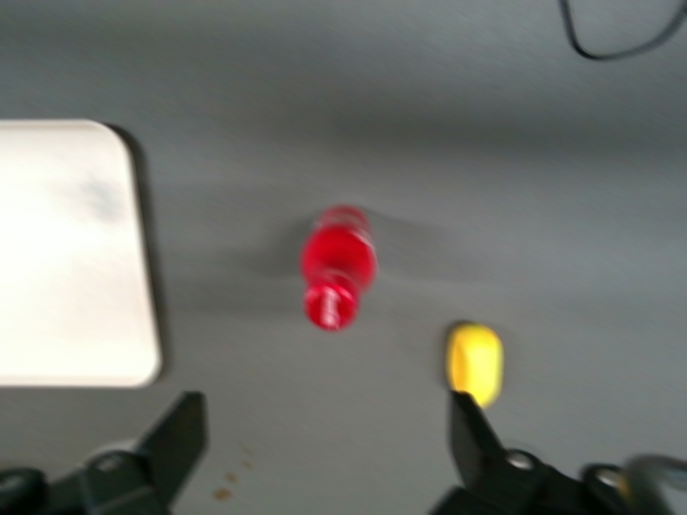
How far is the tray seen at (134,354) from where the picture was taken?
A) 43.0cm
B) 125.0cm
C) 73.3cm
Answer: A
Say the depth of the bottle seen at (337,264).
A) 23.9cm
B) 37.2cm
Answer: A
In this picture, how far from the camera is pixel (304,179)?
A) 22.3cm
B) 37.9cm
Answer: B
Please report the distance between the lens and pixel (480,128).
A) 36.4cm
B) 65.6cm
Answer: A
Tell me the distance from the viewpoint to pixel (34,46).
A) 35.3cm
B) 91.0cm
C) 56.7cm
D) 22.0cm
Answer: A
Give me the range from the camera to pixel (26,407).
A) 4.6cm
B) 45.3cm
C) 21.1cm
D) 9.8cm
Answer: B
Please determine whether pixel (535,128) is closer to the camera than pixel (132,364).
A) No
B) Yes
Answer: B
